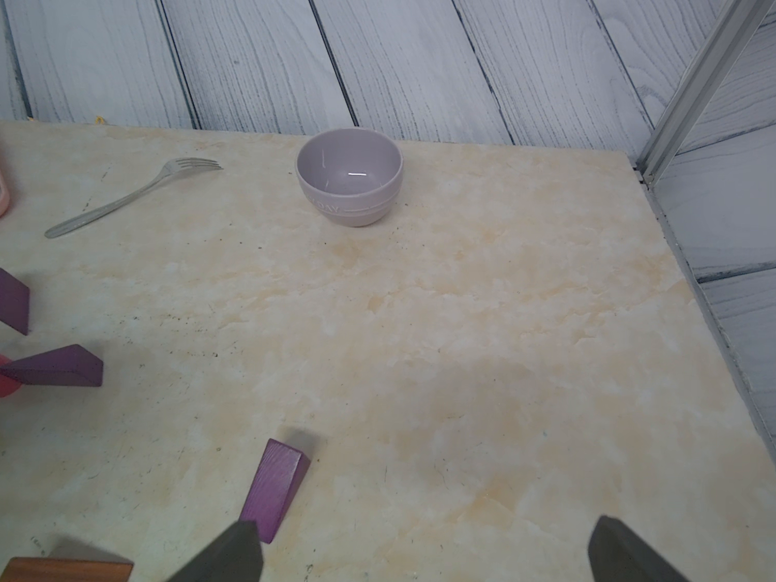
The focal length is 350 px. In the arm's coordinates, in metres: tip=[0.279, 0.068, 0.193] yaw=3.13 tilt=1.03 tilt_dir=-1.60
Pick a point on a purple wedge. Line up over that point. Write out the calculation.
Purple wedge: pixel (54, 367)
Going straight down, the gripper lands at: (420, 553)
Offset right in the image ≈ -0.295 m
Offset up in the image ≈ 0.113 m
Image right, in the arm's axes = (cos(yaw), sin(yaw)) = (cos(3.13), sin(3.13)) = (-1.000, 0.012)
Image up, in the arm's axes = (-sin(yaw), cos(yaw)) = (-0.012, -1.000)
Move = offset right × image right + offset up × image up = -0.295 × (-1.000, 0.012) + 0.113 × (-0.012, -1.000) = (0.294, -0.117) m
New position = tip + move = (0.279, 0.068) + (0.294, -0.117) = (0.573, -0.049) m
Length of the move = √(0.294² + (-0.117)²) = 0.316 m
Lined up to begin with (within 0.02 m)? 0.316 ≥ 0.02, so no
